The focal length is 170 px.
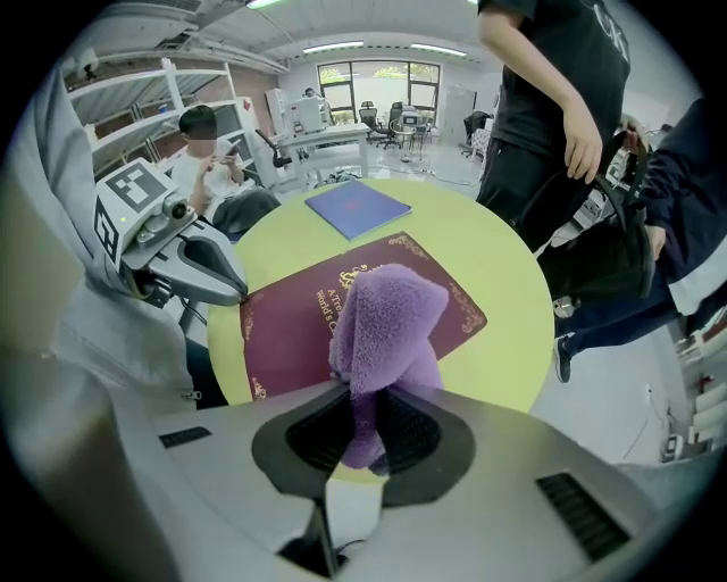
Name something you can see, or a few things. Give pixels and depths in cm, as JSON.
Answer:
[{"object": "cover", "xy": [295, 330], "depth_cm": 15.3}]

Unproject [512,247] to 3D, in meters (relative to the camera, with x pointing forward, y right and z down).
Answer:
(0.267, 0.282, -0.088)

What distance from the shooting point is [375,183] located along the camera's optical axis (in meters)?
0.413

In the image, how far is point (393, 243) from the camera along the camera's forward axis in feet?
0.683

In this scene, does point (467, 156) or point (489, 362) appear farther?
point (467, 156)

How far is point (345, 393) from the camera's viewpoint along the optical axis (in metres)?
0.084

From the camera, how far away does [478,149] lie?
9.065ft

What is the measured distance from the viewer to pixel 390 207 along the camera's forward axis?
0.335m

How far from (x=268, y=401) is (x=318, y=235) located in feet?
0.938

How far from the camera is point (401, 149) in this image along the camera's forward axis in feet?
11.027

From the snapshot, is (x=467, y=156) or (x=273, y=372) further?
(x=467, y=156)

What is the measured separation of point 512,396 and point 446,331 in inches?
4.83

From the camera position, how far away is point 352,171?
209.2cm

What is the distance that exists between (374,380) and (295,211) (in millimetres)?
396

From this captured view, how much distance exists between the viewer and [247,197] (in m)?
0.687

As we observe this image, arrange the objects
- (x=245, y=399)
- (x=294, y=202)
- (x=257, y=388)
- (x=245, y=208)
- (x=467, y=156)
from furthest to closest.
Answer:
(x=467, y=156)
(x=245, y=208)
(x=294, y=202)
(x=245, y=399)
(x=257, y=388)

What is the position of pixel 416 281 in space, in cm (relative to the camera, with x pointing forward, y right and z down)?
(9.4, 2.8, -0.6)

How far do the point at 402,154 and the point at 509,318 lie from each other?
14.186ft
